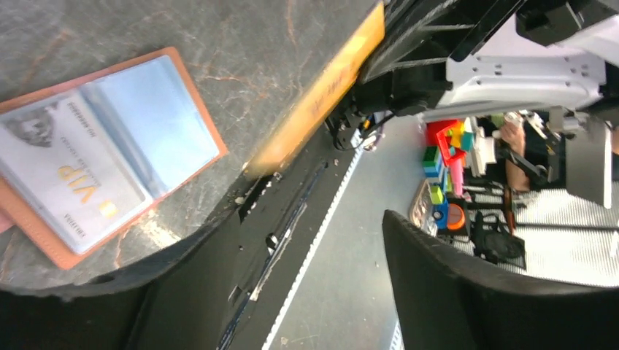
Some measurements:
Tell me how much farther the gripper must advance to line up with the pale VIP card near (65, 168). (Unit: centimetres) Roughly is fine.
Roughly 5 cm.
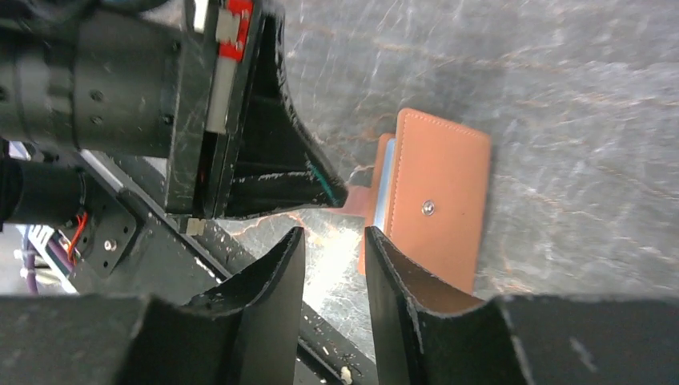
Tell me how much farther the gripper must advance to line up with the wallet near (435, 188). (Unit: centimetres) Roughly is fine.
Roughly 5 cm.
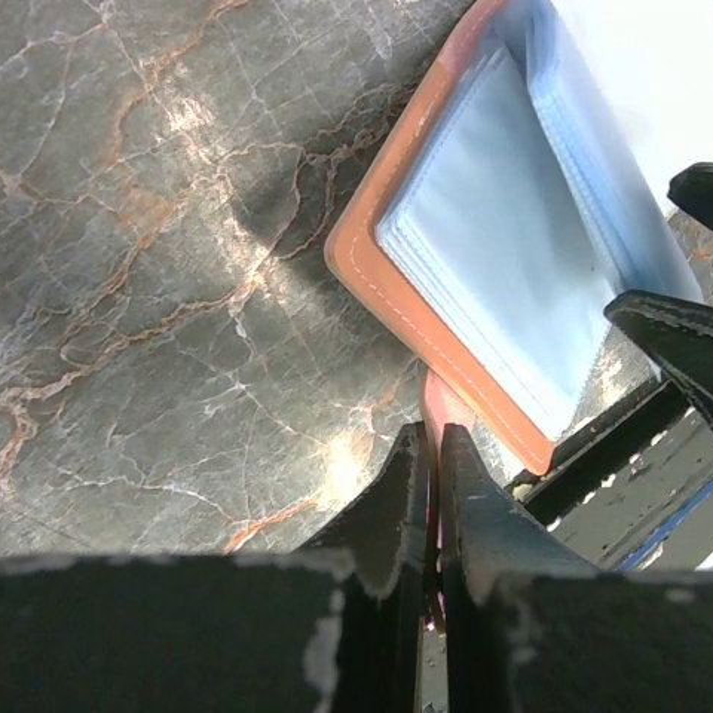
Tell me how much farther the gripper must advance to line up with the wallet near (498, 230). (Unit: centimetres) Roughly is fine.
Roughly 4 cm.
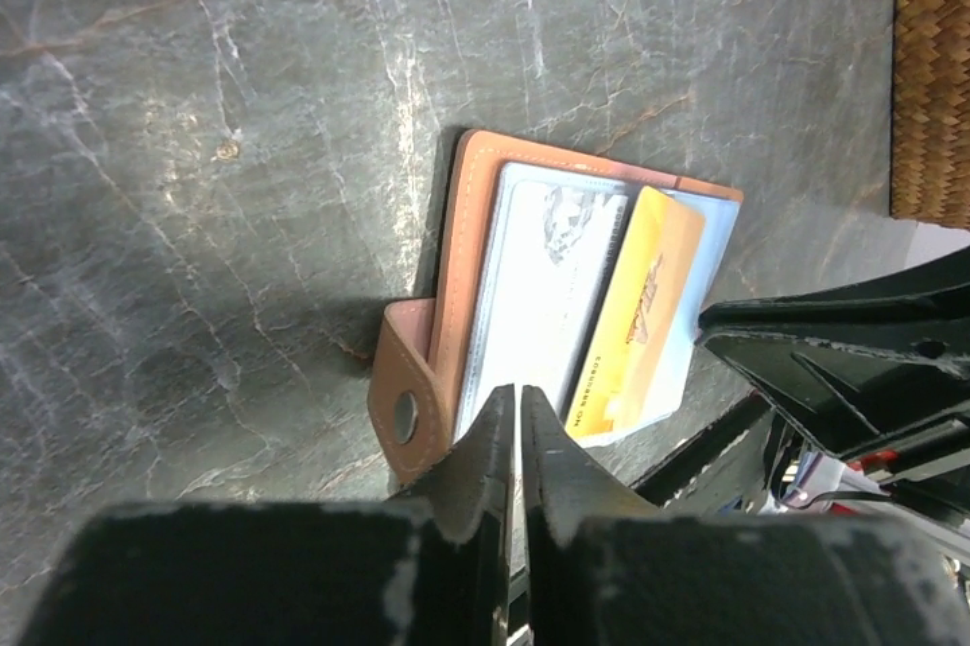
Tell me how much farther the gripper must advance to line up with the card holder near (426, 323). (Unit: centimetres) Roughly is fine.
Roughly 1 cm.
